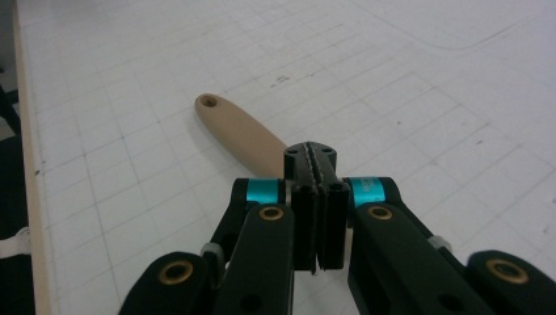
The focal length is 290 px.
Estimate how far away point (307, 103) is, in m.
0.186
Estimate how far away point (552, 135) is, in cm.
16.1
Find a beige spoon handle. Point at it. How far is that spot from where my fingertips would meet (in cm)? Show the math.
Where the fingertips would meet: at (300, 173), depth ≈ 11.2 cm
Beige spoon handle: at (256, 147), depth ≈ 15.5 cm
Forward = object depth - fingertip depth = 15.5 - 11.2 = 4.3 cm
Right of the fingertips ≈ -2.0 cm
Down from the fingertips ≈ -1.2 cm
Total distance = √(forward² + right² + down²) = √(4.3² + (-2.0)² + (-1.2)²) = 4.9 cm
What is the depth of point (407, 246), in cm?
5.8
